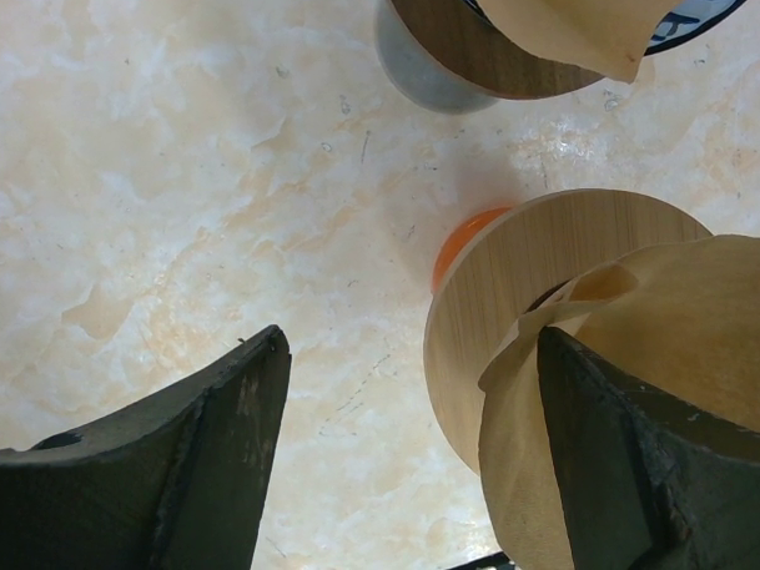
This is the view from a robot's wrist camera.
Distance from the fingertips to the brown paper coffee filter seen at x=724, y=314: 3.0 in.
